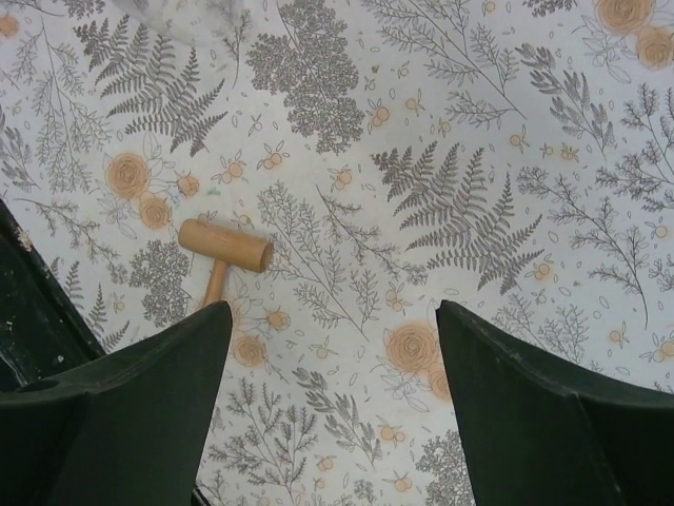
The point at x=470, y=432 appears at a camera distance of 11.4 cm.
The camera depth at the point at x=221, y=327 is 13.6 cm.
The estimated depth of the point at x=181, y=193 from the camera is 36.0 cm.
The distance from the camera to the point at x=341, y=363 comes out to 35.5 cm.
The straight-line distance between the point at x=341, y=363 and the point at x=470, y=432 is 24.6 cm.
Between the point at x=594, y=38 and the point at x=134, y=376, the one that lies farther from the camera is the point at x=594, y=38.
